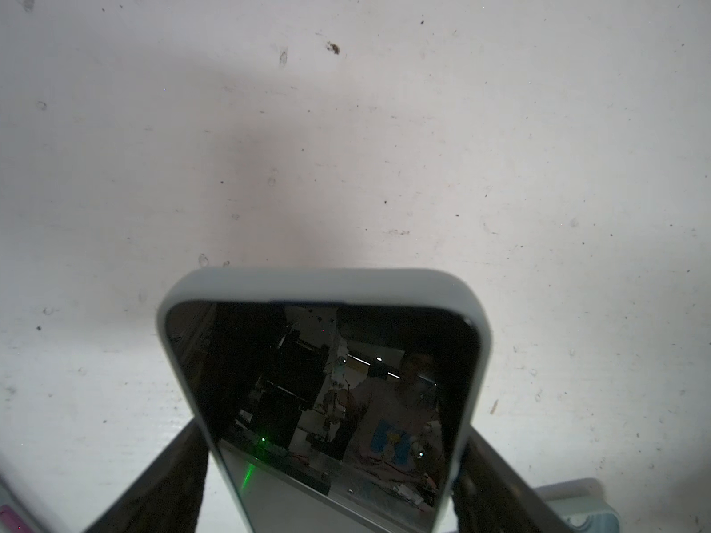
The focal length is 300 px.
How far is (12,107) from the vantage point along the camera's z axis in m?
0.101

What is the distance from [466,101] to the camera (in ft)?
0.513

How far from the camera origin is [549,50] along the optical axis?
0.168m

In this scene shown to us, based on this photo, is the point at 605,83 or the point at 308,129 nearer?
the point at 308,129

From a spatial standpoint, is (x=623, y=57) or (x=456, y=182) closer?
(x=456, y=182)

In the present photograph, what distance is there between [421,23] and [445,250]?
0.104 m

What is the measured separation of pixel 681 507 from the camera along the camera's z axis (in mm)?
222

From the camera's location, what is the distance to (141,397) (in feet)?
0.402

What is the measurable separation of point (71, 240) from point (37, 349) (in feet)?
0.144

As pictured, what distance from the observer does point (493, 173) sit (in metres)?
0.163

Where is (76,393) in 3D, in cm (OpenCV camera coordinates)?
(-11.7, 5.0, 11.5)

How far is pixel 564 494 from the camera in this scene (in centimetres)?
19.3

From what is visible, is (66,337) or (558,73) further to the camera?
(558,73)

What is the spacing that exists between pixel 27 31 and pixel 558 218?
10.06 inches

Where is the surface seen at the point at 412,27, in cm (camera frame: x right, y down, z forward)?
(2.7, -10.8, 14.6)

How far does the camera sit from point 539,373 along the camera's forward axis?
18.1cm

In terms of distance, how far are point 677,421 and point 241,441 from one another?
0.271m
